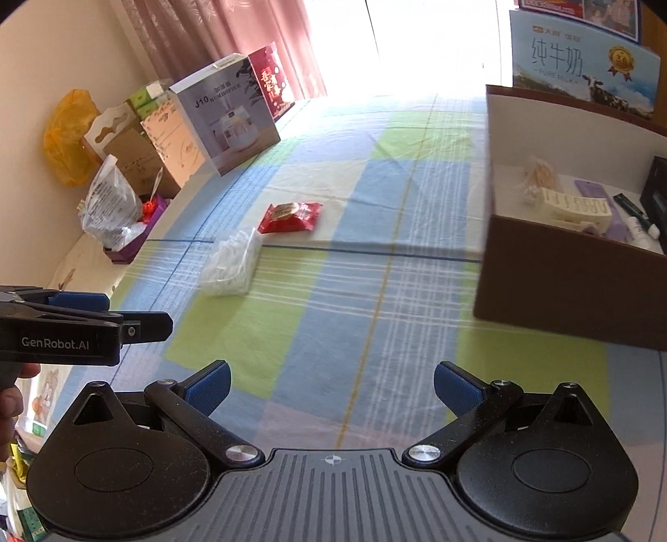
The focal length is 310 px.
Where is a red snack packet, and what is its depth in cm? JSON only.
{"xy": [291, 217], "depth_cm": 36.0}
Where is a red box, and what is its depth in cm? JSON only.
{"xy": [271, 86], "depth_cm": 55.3}
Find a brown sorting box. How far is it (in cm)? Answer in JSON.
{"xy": [567, 288], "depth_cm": 17.5}
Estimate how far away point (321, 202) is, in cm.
40.1
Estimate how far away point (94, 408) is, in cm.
6.5
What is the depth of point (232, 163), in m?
0.518
